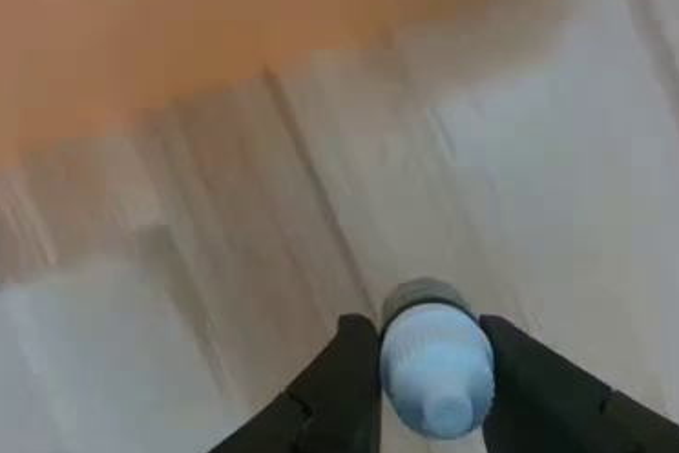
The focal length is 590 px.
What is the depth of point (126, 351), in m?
0.133
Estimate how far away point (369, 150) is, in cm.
13.0
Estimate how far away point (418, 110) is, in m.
0.129
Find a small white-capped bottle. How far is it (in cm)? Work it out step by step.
Position in the image: (437, 373)
Opposite edges: (382, 358), (491, 358)
Size in the image = 491 - 382 = 109 px
True size ≈ 1.6 cm
Distance from the camera = focal length × true size / size in the image = 590 × 1.6 / 109 = 8.7 cm
